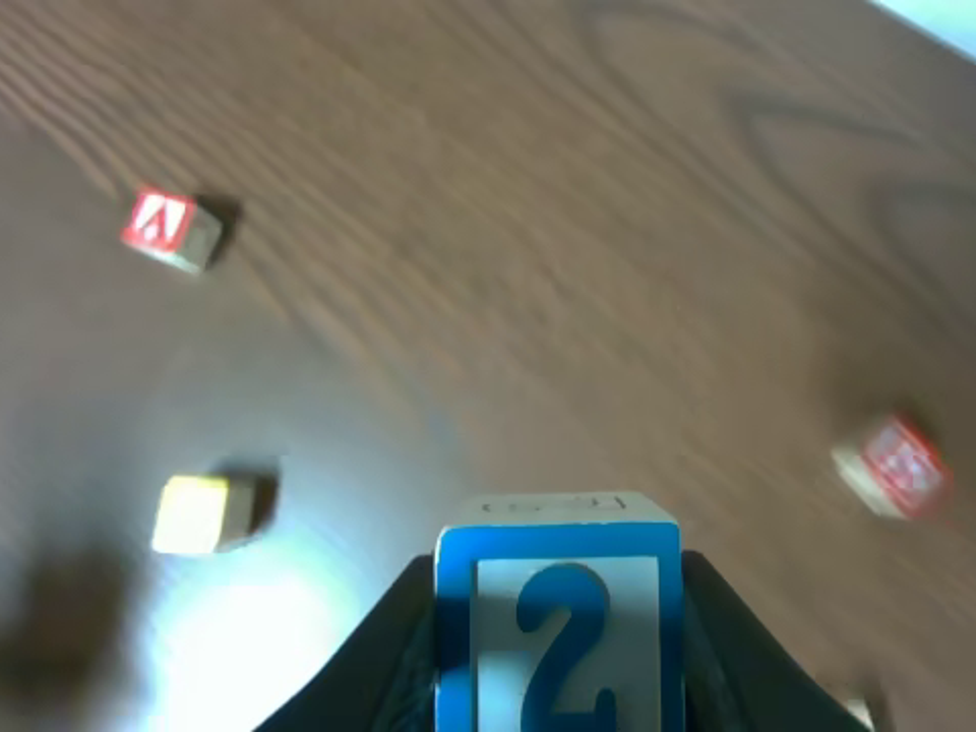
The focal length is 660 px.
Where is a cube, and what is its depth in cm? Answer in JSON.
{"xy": [173, 230], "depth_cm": 33.9}
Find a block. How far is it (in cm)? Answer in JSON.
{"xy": [558, 566], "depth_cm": 7.9}
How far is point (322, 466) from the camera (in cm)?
34.6
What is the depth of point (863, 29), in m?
0.381
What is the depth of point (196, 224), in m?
0.347
